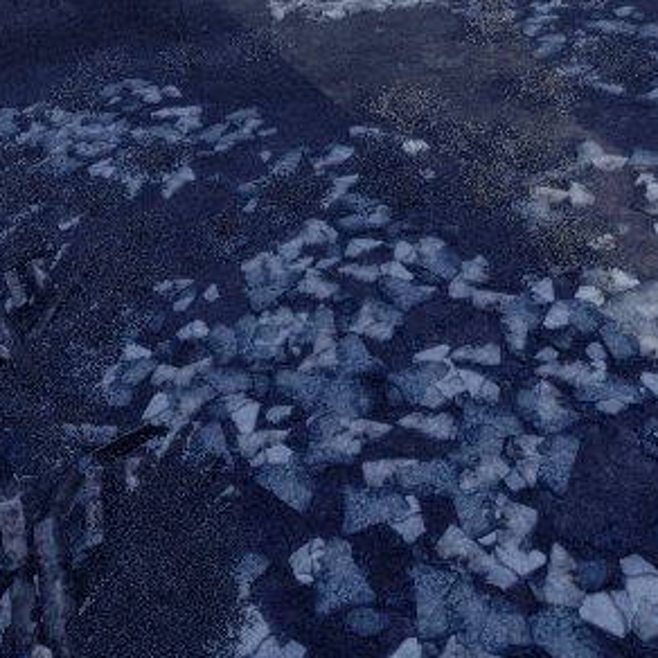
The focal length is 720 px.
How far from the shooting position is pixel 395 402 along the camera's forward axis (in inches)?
283

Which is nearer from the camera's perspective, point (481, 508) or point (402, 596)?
point (402, 596)

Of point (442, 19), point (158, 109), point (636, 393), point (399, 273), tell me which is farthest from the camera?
point (442, 19)

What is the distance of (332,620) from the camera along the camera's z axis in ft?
19.1

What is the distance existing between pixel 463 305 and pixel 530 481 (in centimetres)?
232

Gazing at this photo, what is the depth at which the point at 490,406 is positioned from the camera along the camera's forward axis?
6967 mm

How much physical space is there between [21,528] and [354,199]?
5.65 m

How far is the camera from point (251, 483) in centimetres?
677

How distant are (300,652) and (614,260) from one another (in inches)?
207

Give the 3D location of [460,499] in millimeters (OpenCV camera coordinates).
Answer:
(1117, 1393, 6351)

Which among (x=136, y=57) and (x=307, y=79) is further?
(x=136, y=57)

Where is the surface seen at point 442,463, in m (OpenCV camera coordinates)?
(1.01, 1.14, 6.62)

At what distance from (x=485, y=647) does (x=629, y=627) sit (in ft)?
3.43

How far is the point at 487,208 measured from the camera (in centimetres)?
883

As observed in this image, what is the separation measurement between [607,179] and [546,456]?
464 cm

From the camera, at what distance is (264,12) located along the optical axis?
15.2 m

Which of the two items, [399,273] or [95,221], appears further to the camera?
[95,221]

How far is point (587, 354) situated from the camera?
7347mm

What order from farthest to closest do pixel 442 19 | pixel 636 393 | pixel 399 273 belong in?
pixel 442 19
pixel 399 273
pixel 636 393

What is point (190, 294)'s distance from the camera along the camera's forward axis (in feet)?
28.4

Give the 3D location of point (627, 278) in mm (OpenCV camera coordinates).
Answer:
(3304, -610, 8018)

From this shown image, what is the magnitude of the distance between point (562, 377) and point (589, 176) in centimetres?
370

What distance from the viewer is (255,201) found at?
936 centimetres
